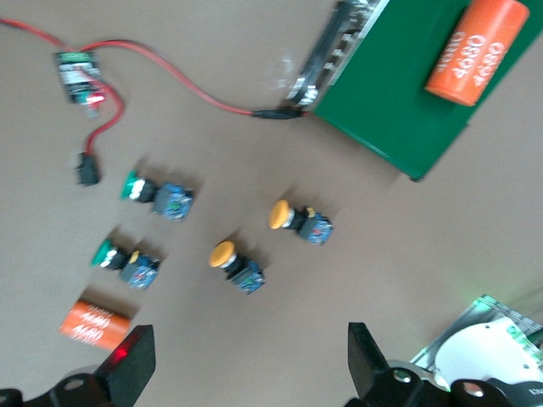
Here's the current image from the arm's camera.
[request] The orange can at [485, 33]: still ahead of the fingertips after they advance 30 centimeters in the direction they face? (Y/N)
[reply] N
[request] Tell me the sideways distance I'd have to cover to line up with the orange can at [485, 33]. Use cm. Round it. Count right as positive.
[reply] 19
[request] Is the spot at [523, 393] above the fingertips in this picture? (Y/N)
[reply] N
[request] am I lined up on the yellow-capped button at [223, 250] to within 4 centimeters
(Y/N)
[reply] N
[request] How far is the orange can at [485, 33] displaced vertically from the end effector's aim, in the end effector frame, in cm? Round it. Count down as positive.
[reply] -20
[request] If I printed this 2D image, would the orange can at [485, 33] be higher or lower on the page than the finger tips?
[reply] higher
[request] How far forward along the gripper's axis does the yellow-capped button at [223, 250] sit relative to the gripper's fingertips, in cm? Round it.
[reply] 27
